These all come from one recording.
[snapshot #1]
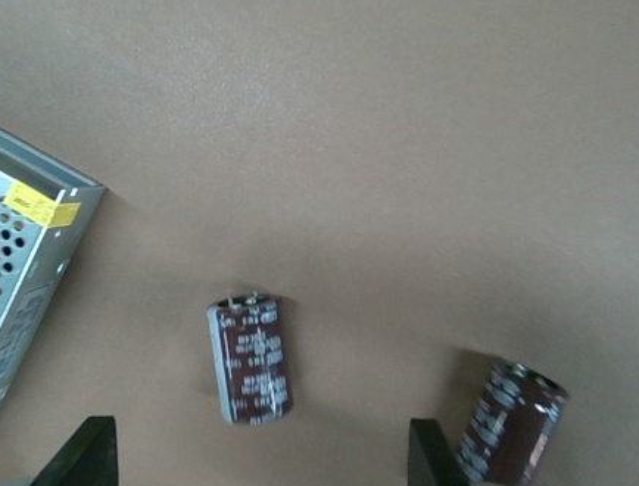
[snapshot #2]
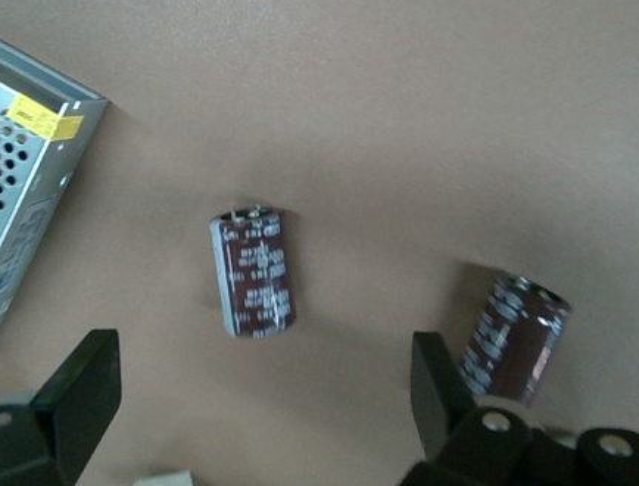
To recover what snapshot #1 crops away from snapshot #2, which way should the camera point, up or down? Down.
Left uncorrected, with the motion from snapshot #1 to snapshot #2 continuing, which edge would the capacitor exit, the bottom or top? Top.
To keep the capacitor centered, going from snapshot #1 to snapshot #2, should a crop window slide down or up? Up.
